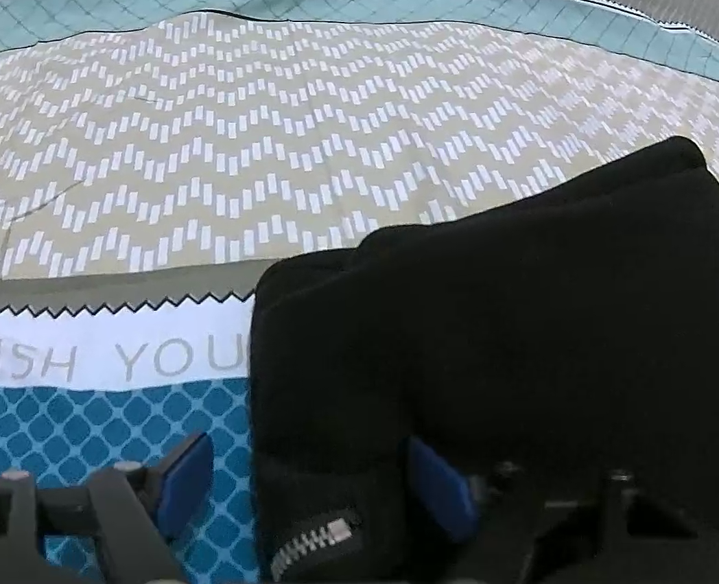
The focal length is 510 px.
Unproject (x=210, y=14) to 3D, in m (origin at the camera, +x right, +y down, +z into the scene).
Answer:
(-0.121, -0.239, 0.374)

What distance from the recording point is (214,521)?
0.502 ft

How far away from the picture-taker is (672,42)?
477mm

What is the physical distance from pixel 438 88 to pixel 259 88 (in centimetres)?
12.3

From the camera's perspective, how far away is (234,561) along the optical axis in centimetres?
14.5

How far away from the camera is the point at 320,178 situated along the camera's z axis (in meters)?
0.267

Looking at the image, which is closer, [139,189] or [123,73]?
[139,189]

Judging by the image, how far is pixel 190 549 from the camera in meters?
0.148

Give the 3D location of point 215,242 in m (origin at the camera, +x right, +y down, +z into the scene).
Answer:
(-0.067, -0.024, 0.232)

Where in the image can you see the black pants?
[543,331]

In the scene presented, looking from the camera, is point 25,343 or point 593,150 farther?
point 593,150

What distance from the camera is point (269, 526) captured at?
0.464 ft

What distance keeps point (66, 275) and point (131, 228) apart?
40mm

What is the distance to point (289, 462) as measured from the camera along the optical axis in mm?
150

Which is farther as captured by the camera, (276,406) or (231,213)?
(231,213)

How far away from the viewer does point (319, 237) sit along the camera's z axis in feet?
0.791

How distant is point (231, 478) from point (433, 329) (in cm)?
8.5

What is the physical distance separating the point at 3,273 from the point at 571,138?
0.350 metres
